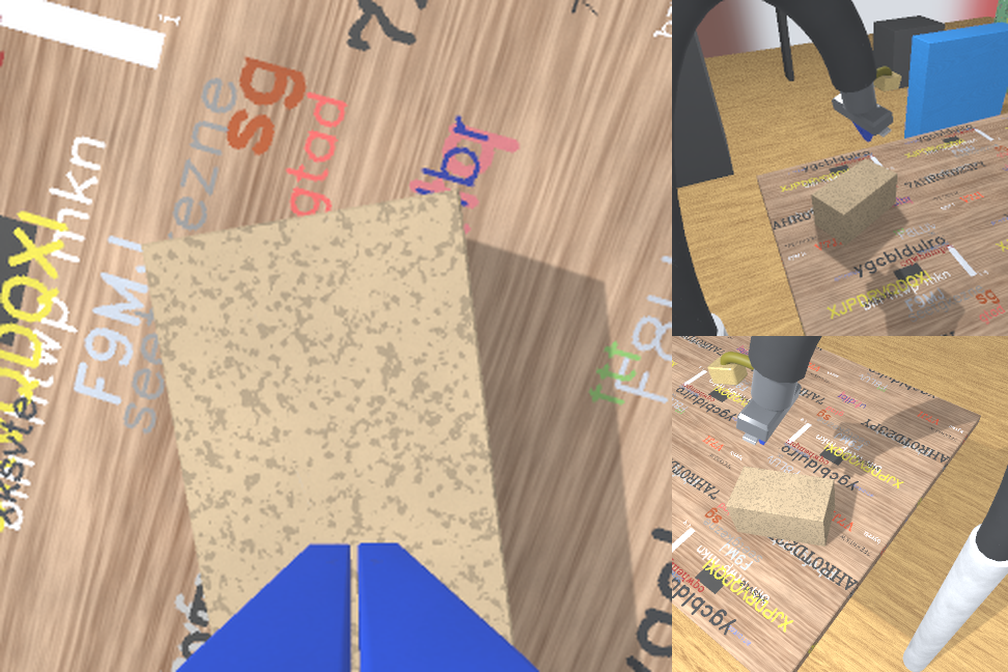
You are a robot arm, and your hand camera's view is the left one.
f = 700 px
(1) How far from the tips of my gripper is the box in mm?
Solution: 103 millimeters
